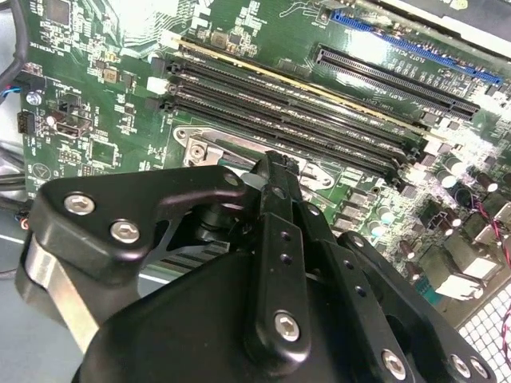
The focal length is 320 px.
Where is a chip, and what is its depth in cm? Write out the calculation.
Pixel: (62, 12)
Opposite edges: (45, 12), (69, 12)
Size in the image = 69 − 45 = 24 px
Physical size ≈ 1.3 cm
Distance from the camera = focal length × physical size ÷ size in the image = 320 × 1.3 ÷ 24 = 17.3 cm
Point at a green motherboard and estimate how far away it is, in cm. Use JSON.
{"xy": [152, 84], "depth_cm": 15.7}
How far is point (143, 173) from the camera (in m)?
0.089
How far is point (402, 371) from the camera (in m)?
0.064
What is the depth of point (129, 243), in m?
0.067
